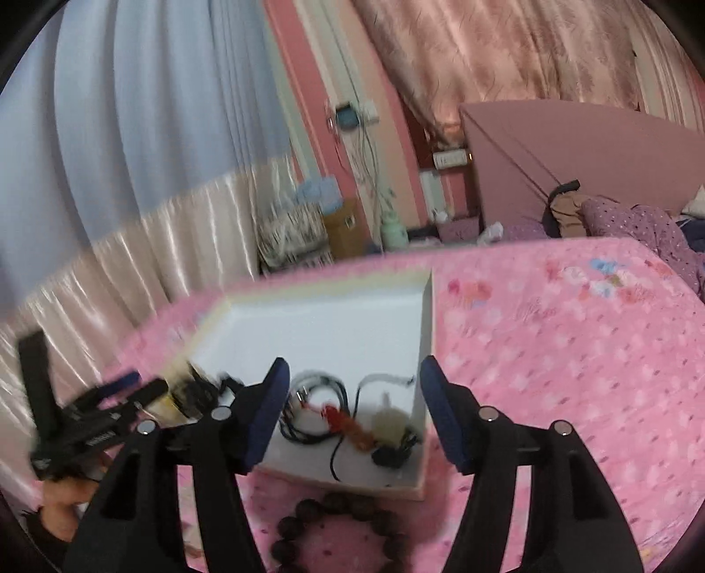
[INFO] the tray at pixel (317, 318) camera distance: 350 mm.
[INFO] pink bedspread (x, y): (551, 353)
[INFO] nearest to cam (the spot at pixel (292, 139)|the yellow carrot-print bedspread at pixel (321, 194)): No yellow carrot-print bedspread in this image.
